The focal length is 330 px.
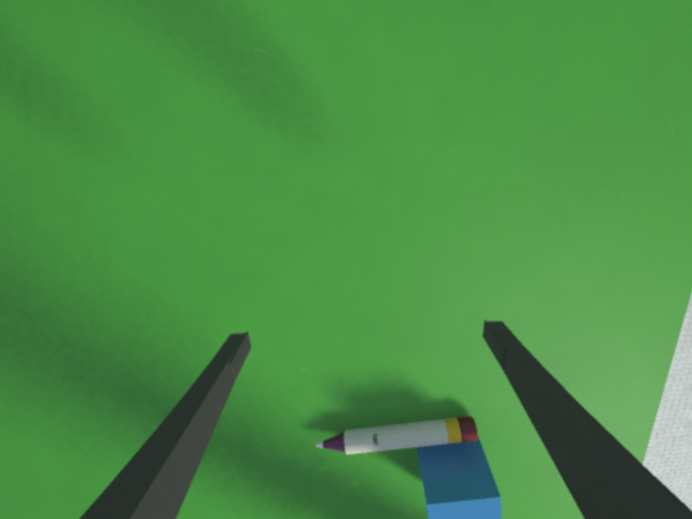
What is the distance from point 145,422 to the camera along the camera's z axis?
24.4 centimetres

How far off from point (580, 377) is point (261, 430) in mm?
224

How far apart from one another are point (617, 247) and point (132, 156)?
0.26 meters

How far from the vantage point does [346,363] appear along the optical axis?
0.710 ft

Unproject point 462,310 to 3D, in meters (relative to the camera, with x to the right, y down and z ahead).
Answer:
(0.071, 0.031, 0.198)

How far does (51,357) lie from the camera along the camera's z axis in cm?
22.6

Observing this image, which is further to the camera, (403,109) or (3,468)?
(3,468)

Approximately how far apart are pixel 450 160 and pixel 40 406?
1.038 feet

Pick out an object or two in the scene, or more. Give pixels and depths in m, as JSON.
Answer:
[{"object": "marker", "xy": [403, 435], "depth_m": 0.220}, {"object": "block", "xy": [459, 495], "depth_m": 0.198}]

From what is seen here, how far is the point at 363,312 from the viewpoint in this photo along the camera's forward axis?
7.95 inches

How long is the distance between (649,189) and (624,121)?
4.0 centimetres

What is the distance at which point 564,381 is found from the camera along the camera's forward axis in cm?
21.3

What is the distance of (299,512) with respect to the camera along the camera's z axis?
27.3 centimetres

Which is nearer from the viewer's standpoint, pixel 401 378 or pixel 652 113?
pixel 652 113

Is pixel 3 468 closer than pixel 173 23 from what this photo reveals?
No

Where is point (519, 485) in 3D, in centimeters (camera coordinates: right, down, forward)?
(13.7, 17.8, 25.1)

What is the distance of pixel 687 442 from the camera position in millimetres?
1351

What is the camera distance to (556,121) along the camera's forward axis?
0.16 m
